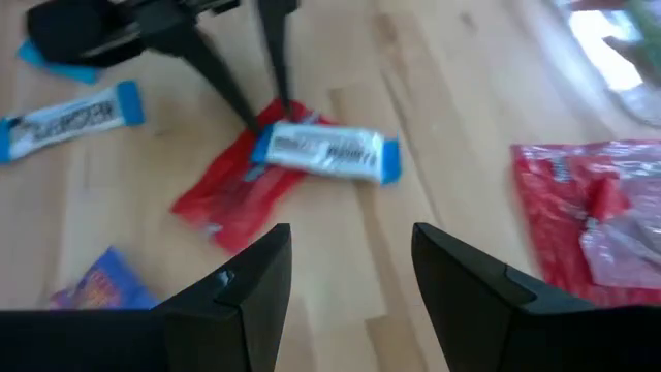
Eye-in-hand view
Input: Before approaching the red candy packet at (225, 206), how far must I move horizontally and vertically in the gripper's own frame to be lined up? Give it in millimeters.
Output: Left 72 millimeters and down 27 millimeters
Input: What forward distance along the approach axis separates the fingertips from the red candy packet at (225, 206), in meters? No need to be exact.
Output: Roughly 0.09 meters
